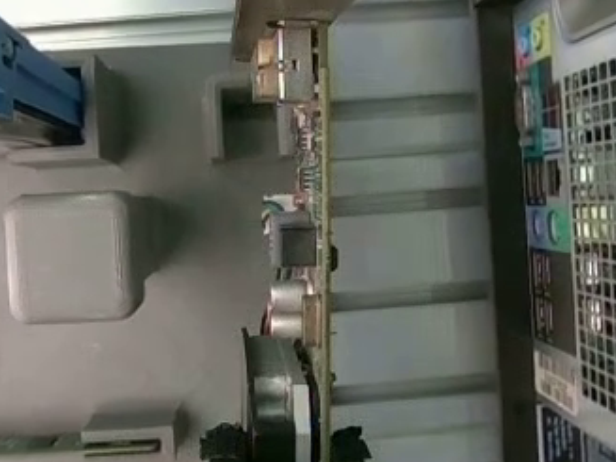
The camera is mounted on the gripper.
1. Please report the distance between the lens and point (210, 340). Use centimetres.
30.7
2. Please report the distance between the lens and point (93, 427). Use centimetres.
28.4
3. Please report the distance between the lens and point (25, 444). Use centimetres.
28.6
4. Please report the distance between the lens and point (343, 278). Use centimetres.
31.6
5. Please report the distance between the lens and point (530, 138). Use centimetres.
29.2
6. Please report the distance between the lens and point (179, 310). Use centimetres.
30.5
